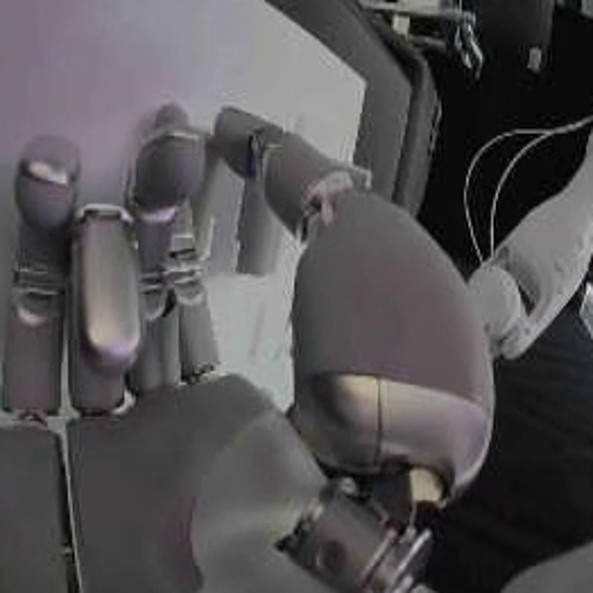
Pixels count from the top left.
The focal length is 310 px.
which one closer to camera, the board at (x=28, y=1) or the point at (x=96, y=19)?
[A] the board at (x=28, y=1)
[B] the point at (x=96, y=19)
Answer:
A
How far does the point at (x=211, y=107) lie from the point of view of this shot?
[A] 133 millimetres
[B] 68 millimetres
[C] 35 millimetres
[D] 18 millimetres
Answer:
A
What's the z-distance of the point at (x=21, y=35) from the camera?
[A] 24 millimetres
[B] 50 millimetres
[C] 12 millimetres
Answer:
B
Along the viewing direction, how far away is the point at (x=155, y=14)?
[A] 48 millimetres
[B] 88 millimetres
Answer:
B
Work out how far the point at (x=14, y=118) is from the camera's viewpoint.
[A] 24 millimetres
[B] 94 millimetres
[C] 38 millimetres
[D] 59 millimetres
Answer:
D
Given the point at (x=220, y=14) and the point at (x=338, y=28), return the one farther from the camera.
[A] the point at (x=338, y=28)
[B] the point at (x=220, y=14)
Answer:
A
I'd like to know the distance between the board at (x=28, y=1) and the point at (x=220, y=14).
[A] 92 millimetres
[B] 161 millimetres
[C] 52 millimetres
[D] 283 millimetres
Answer:
A
